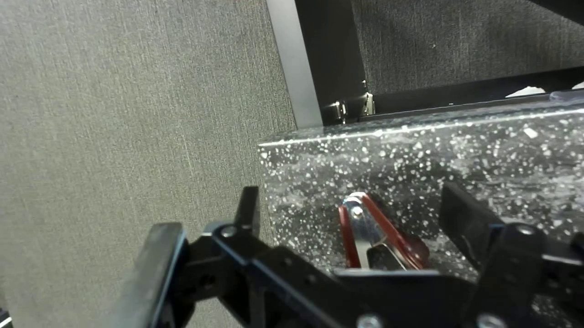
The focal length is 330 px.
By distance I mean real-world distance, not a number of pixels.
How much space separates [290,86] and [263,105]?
871 mm

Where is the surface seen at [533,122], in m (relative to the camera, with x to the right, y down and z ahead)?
(0.122, -0.022, 0.170)

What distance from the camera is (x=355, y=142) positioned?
19.5 cm

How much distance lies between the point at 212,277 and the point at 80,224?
5.213ft

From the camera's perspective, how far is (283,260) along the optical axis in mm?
92

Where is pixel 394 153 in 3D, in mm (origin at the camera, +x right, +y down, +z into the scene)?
(58, -7, 190)

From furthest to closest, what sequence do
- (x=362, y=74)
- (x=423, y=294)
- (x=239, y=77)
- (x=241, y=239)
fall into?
(x=239, y=77) → (x=362, y=74) → (x=241, y=239) → (x=423, y=294)

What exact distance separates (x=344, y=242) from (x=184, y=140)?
3.582ft

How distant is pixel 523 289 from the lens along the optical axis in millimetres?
81

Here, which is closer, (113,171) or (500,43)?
(500,43)

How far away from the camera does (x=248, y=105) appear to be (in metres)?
1.105

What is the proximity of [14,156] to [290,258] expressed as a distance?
1.779 metres

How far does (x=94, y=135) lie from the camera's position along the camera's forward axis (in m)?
1.291

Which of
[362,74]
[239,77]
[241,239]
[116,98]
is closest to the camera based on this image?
[241,239]

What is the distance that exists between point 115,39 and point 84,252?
91.8cm

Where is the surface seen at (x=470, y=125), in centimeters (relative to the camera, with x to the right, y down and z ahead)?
(9.4, -2.1, 17.7)

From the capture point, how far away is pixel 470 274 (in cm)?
19.1

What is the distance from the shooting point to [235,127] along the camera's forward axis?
1.137 meters

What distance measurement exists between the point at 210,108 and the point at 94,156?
21.61 inches

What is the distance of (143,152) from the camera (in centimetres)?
125.4

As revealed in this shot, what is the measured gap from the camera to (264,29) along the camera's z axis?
1029 mm

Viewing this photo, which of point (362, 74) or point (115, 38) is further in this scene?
point (115, 38)

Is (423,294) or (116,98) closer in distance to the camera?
(423,294)
